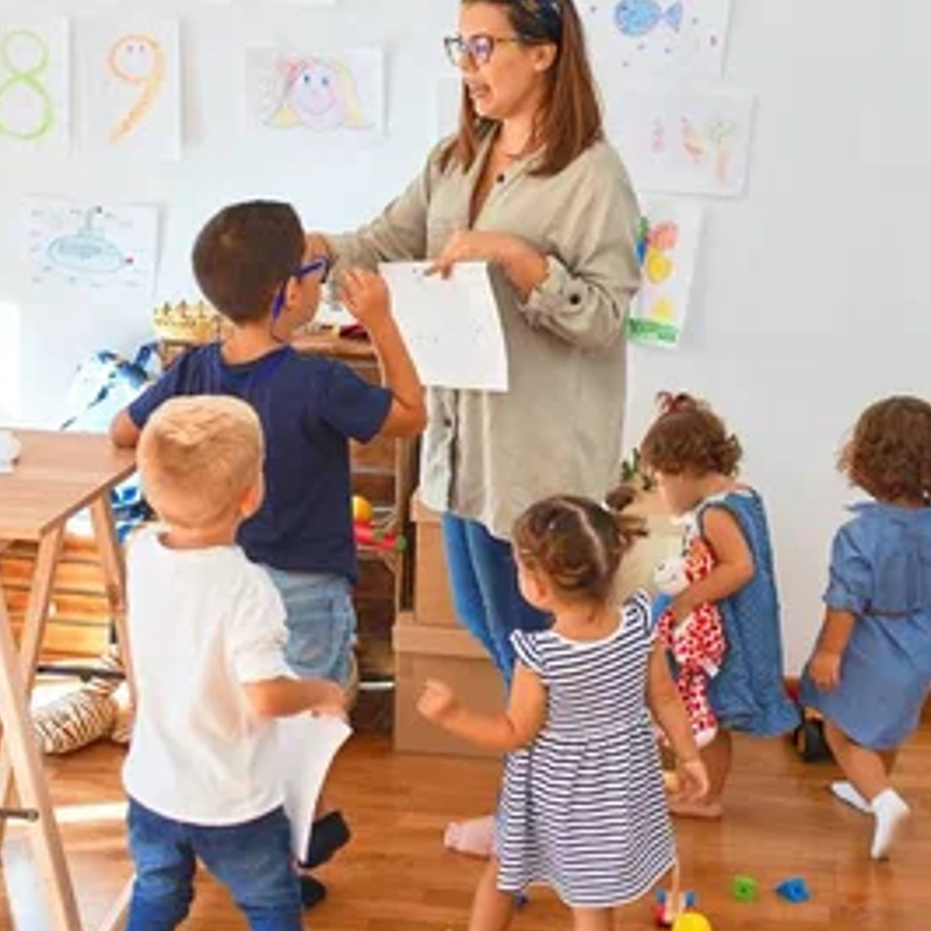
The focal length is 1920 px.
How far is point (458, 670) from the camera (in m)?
3.82
